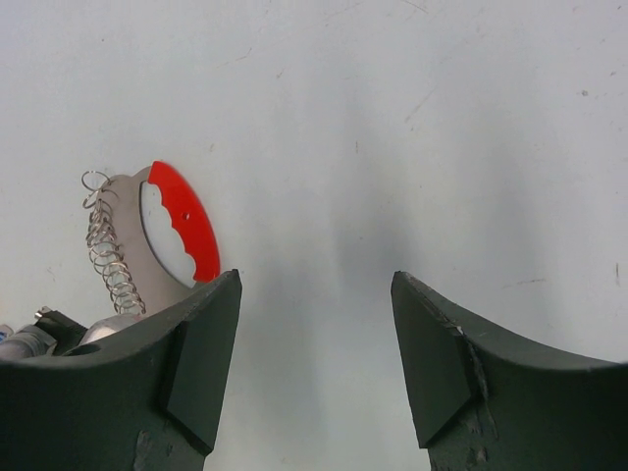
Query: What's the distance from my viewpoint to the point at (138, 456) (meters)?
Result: 0.072
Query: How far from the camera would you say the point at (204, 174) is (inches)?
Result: 12.1
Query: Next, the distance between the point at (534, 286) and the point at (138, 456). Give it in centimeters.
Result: 22.7
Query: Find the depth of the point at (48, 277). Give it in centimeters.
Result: 34.3
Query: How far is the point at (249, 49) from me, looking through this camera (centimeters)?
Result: 31.0
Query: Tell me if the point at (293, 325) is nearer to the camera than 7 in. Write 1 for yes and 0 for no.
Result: 0
